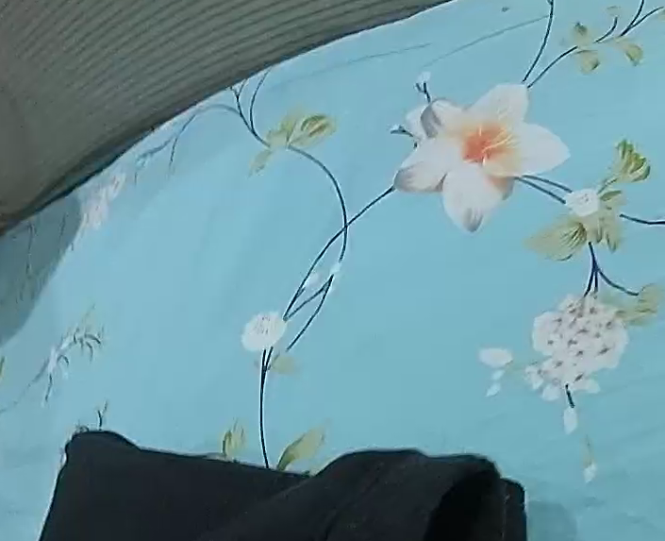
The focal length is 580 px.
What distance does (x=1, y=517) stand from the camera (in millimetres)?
360

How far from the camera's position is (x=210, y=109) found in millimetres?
462

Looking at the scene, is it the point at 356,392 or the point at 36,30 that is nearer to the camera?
the point at 356,392

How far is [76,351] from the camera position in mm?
422

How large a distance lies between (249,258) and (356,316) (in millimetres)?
99

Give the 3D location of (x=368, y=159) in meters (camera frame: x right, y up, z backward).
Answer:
(0.022, 0.071, -0.360)

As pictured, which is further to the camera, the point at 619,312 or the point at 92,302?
the point at 92,302

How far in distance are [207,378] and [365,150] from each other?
6.71 inches

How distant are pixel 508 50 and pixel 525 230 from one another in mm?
140

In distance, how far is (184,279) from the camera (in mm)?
388

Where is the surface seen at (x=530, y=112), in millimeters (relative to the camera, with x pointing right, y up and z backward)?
(113, 97, -318)

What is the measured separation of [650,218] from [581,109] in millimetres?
89

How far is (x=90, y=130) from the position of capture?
538 mm

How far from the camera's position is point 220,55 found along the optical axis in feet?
1.535

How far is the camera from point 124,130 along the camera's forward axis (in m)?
0.534

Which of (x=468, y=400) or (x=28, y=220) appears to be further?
(x=28, y=220)

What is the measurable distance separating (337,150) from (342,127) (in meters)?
0.019

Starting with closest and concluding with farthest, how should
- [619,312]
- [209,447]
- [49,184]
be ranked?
1. [619,312]
2. [209,447]
3. [49,184]

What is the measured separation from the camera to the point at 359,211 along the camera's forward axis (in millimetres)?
343

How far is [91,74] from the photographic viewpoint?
1.610 feet

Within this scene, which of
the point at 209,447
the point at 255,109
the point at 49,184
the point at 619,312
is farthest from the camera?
the point at 49,184

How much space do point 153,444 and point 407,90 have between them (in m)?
0.272

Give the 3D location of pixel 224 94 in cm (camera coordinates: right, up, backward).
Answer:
(-8.7, 15.0, -46.5)
